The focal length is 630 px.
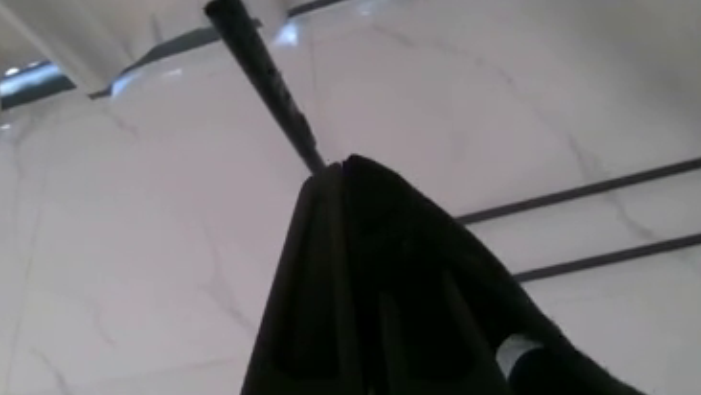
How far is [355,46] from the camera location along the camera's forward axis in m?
1.549

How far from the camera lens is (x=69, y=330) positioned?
1.359 metres

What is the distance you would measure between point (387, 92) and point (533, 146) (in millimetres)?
354

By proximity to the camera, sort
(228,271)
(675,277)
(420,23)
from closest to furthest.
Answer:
(675,277), (228,271), (420,23)

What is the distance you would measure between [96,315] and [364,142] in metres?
0.719

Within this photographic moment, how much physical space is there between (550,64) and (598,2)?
7.44 inches

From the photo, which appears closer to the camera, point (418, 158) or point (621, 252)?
point (621, 252)

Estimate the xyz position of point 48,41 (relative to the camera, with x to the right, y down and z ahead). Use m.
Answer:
(-0.768, -0.398, 1.518)

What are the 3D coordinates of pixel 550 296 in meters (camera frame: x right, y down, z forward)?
(0.349, 0.174, 1.125)

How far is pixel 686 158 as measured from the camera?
118.6 centimetres

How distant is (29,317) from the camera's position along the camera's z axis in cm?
140.6

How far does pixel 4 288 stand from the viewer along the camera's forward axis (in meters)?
1.469

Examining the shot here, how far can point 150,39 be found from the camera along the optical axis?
1.696 meters

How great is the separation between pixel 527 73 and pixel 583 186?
0.298 meters

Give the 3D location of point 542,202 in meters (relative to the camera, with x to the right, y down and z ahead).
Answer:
(0.362, 0.010, 1.216)

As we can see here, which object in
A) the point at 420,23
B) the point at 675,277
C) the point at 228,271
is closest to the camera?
the point at 675,277

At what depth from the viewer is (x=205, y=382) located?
1.215m

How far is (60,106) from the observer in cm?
174.0

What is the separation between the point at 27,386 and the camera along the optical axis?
1319 millimetres

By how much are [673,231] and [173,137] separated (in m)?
1.125

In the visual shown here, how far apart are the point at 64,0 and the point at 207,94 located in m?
0.435

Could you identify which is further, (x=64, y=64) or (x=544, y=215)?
(x=64, y=64)

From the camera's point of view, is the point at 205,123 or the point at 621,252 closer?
the point at 621,252
